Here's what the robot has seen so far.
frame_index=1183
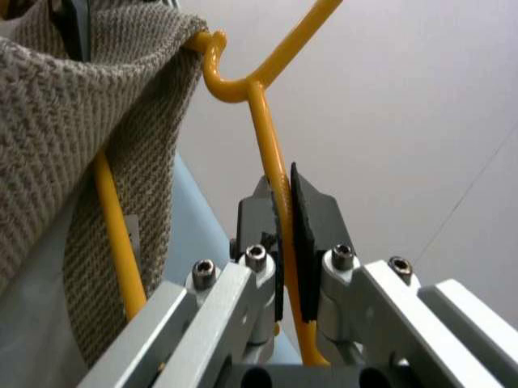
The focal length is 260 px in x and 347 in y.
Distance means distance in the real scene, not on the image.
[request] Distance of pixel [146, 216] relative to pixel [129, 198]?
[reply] Looks like 14 millimeters.
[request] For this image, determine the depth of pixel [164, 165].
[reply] Around 166 millimeters.
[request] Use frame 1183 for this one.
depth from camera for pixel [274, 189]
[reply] The camera is 123 millimeters from pixel [274, 189].
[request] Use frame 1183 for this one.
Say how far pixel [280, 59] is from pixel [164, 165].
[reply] They're about 85 millimeters apart.
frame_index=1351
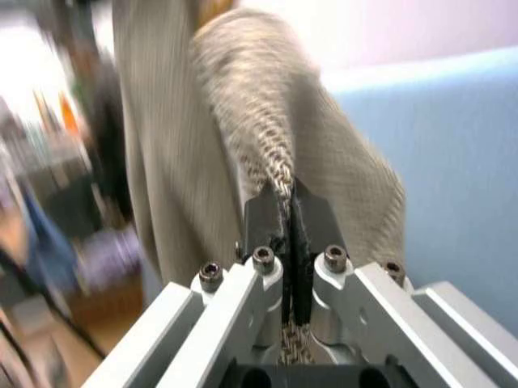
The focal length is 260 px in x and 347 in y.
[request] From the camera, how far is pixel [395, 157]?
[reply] That's 632 millimeters.
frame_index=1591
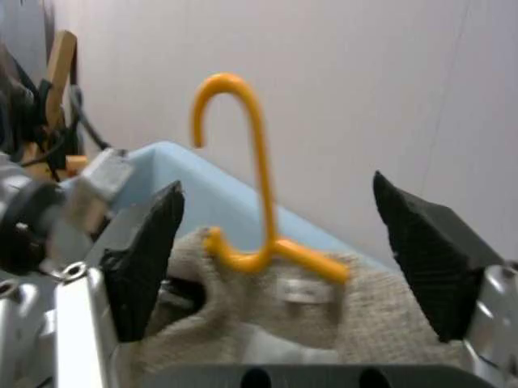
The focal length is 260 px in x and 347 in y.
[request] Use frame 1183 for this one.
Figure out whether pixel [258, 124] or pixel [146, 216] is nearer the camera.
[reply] Pixel [258, 124] sits closer.
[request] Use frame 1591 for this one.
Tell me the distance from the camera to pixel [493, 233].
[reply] It's about 517 millimeters away.
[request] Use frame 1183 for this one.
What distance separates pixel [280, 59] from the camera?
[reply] 144 millimeters, roughly.
